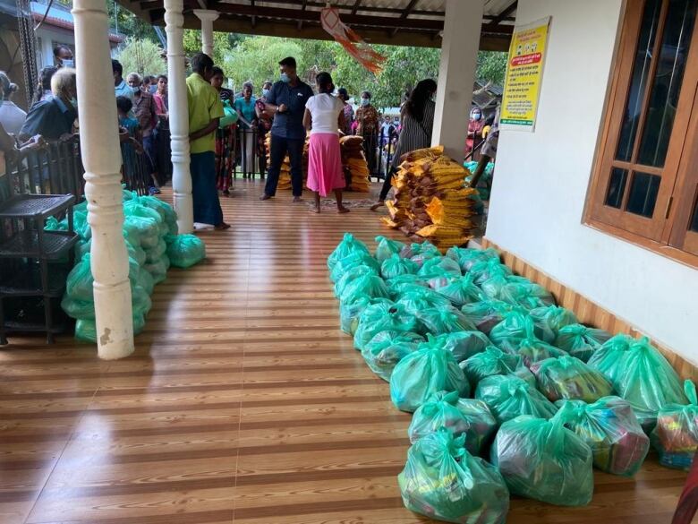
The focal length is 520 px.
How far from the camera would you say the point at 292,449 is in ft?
7.22

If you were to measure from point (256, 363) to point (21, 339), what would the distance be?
137 cm

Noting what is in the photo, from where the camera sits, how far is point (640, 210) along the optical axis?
9.87ft

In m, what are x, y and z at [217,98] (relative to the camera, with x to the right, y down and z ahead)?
(-1.32, -1.63, 5.19)

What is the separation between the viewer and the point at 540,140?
156 inches

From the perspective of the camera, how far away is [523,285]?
3691mm

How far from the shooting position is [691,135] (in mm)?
2668

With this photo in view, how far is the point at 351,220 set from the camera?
6.51 metres

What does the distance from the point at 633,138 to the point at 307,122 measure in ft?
13.9

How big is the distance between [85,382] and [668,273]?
3.04m

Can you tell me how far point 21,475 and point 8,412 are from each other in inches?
19.0

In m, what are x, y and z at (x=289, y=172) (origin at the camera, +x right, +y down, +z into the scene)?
(-0.97, -1.45, 8.45)

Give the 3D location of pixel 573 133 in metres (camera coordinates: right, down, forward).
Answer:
(1.54, -0.88, 3.56)

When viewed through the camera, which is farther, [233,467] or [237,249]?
[237,249]

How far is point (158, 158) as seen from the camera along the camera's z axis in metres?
7.87

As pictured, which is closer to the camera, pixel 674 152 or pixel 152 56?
pixel 674 152

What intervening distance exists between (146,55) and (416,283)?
911 inches

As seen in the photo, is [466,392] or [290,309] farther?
[290,309]

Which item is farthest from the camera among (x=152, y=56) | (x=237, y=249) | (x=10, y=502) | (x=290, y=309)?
(x=152, y=56)

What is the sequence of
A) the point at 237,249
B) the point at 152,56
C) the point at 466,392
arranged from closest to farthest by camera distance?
1. the point at 466,392
2. the point at 237,249
3. the point at 152,56

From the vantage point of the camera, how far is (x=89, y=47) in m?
2.46

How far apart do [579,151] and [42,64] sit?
15114mm

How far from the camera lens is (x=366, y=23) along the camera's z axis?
26.5 ft
